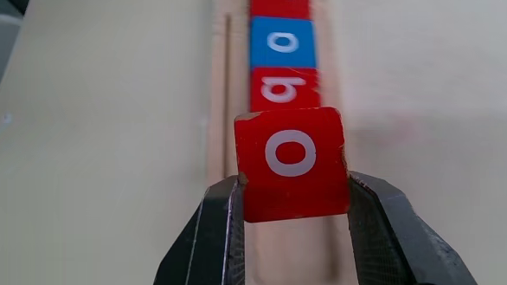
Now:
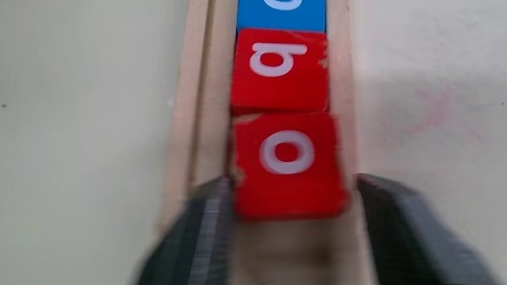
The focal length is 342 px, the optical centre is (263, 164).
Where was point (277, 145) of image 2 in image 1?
moved
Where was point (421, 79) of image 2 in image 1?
[394, 113]
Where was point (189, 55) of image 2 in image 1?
[211, 91]
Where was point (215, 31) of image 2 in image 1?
[232, 73]
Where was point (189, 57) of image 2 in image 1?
[211, 93]
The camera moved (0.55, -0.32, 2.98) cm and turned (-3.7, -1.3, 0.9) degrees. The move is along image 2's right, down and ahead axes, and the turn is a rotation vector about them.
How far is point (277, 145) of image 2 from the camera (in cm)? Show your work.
In image 1: it moved, so can't triangulate
Depth by eye ≈ 10.7 cm
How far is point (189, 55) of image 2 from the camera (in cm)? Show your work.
In image 1: (211, 91)
Lens distortion: small
Without the rotation = (211, 91) rotated by (3.7, 1.3, -0.9) degrees = (217, 69)
Shift in x = 217 − 189 = 28 px
Pixels from centre = 217 − 263 = -46 px
Depth = (focal length × move right − pixels from centre × move ahead) / shift = (342 × 0.55 − (-46) × 2.98) / 28 = (188.1 − (-137.08)) / 28 = 325.18 / 28 = 11.6 cm
